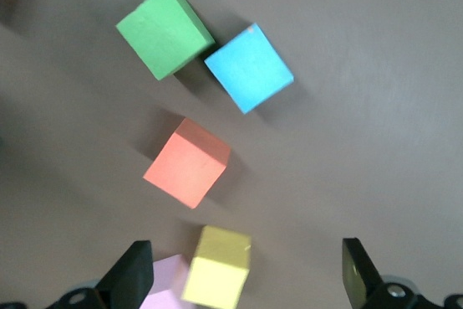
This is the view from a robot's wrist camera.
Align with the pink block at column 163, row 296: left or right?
The answer is left.
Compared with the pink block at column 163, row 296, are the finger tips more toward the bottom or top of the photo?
The finger tips are nearer the top of the photo than the pink block at column 163, row 296.
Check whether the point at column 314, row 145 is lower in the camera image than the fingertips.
No.
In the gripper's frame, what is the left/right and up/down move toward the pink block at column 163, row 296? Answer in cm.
Shift 10.5 centimetres to the left and 15.1 centimetres down.
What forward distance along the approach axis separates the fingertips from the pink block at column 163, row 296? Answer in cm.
About 17.7 centimetres.
